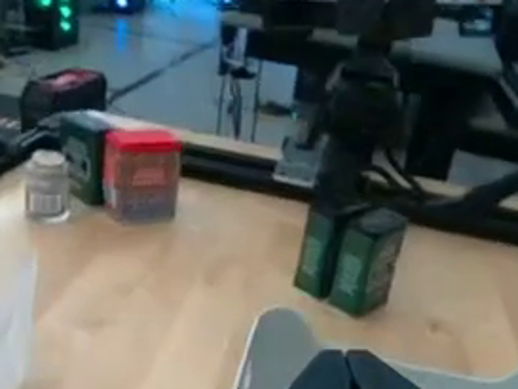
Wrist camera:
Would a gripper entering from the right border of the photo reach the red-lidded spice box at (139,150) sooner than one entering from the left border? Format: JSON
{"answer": "no"}
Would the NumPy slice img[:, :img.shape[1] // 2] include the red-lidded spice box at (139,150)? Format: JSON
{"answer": "yes"}
